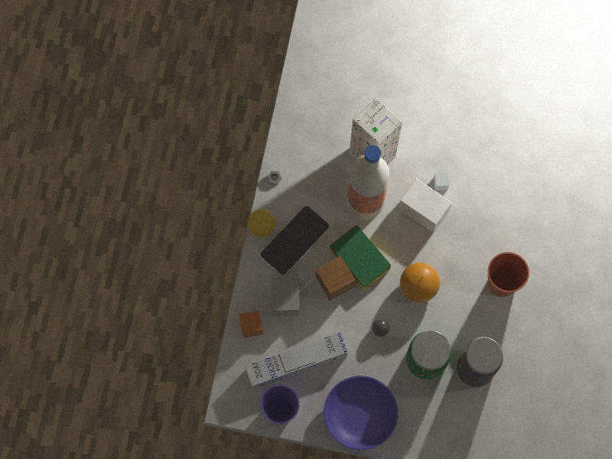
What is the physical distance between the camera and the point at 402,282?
8.964 ft

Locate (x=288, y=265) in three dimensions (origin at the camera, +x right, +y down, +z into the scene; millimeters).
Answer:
(-35, 74, 2787)

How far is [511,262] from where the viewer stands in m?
2.74

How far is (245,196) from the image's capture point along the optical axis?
3503mm

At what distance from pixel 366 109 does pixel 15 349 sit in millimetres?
1219

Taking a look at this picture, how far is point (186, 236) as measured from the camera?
3.47 meters

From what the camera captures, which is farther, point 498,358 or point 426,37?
point 426,37

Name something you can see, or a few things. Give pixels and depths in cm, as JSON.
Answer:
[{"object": "block", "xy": [335, 278], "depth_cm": 272.9}]

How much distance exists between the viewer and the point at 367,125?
2.67m

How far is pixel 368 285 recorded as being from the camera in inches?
109.07

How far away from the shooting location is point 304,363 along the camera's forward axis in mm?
2700

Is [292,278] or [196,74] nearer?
[292,278]

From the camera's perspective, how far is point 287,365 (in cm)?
269.9

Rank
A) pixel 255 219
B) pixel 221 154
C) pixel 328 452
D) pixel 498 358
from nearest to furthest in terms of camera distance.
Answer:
1. pixel 498 358
2. pixel 255 219
3. pixel 328 452
4. pixel 221 154

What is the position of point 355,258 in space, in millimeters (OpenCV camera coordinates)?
(100, 58, 2770)

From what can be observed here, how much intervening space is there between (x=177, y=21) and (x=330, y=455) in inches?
47.78

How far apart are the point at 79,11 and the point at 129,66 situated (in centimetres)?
20.9

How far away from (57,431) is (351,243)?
3.281 feet
